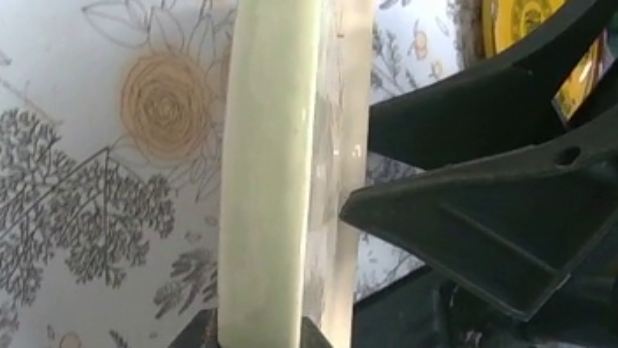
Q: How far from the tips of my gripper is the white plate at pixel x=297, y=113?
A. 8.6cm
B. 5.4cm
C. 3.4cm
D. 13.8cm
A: B. 5.4cm
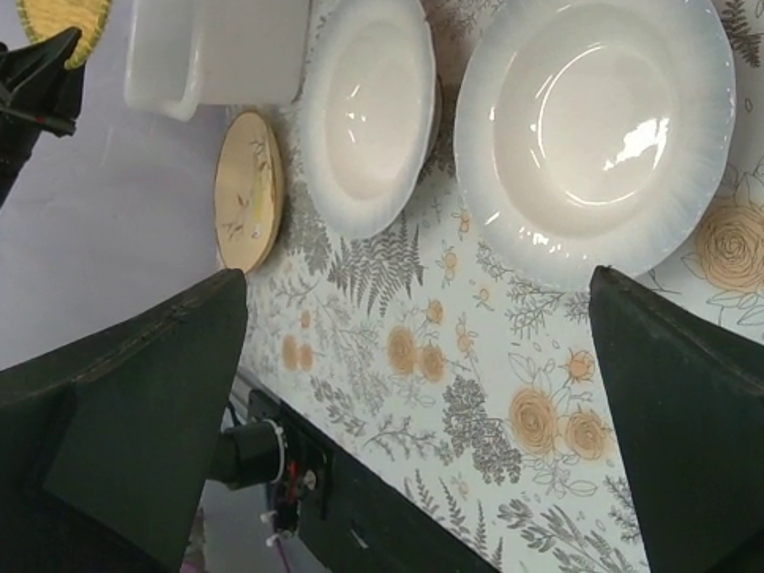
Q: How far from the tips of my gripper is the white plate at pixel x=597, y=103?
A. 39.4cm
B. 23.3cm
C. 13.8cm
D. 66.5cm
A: B. 23.3cm
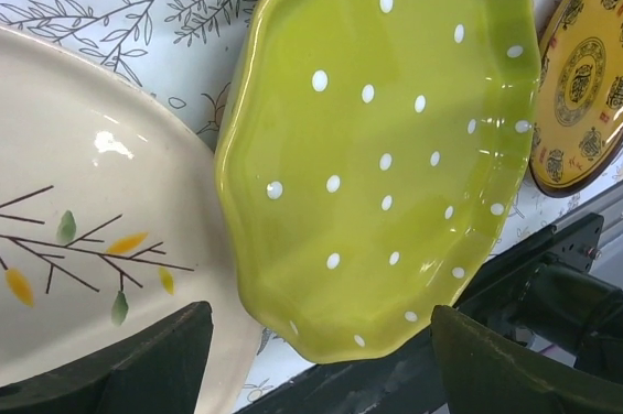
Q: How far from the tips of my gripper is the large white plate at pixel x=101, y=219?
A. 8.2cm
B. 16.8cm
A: A. 8.2cm
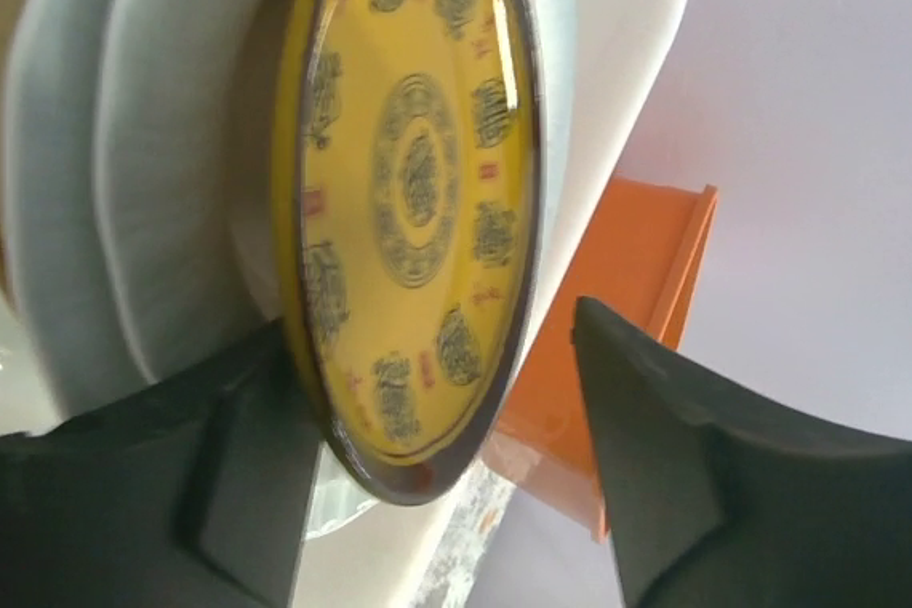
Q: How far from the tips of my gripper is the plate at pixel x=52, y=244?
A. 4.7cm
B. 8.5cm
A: B. 8.5cm
